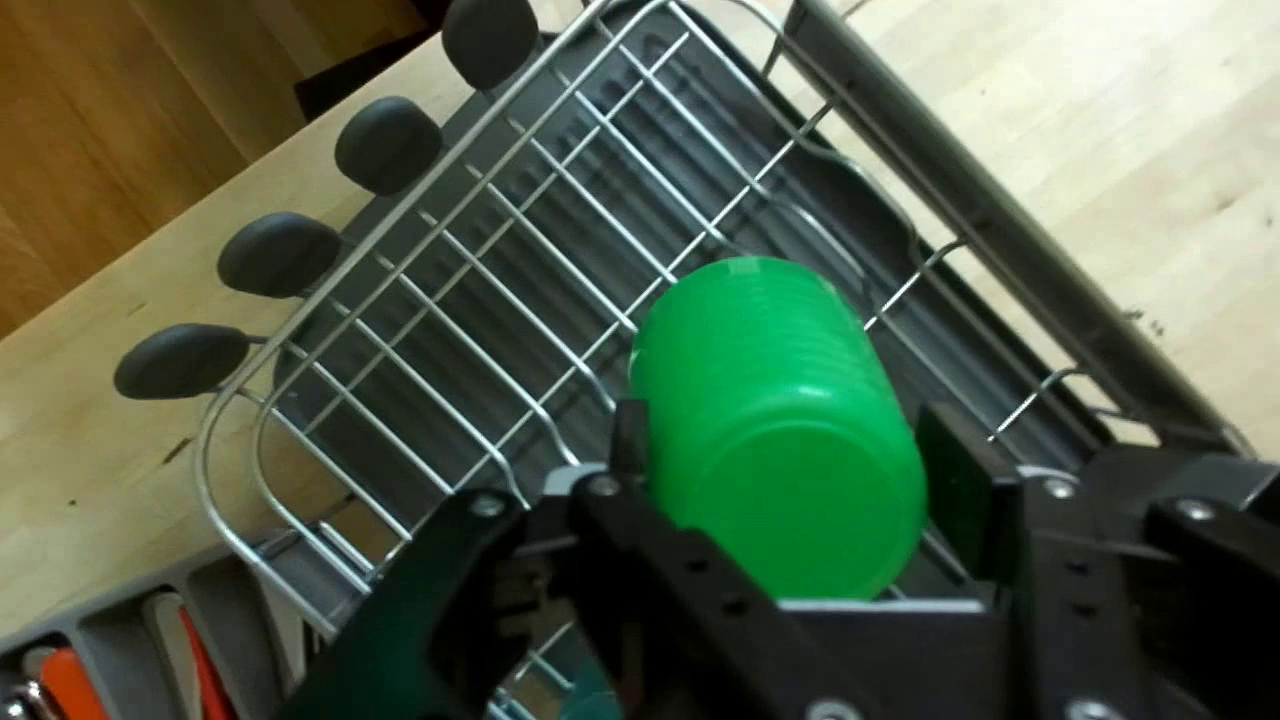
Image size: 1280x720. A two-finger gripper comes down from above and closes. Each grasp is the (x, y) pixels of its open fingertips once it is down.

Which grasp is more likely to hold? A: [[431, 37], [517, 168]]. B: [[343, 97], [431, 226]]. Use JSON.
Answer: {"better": "B", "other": "misses"}

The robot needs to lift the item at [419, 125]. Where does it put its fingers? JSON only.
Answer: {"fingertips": [[311, 206], [490, 101]]}

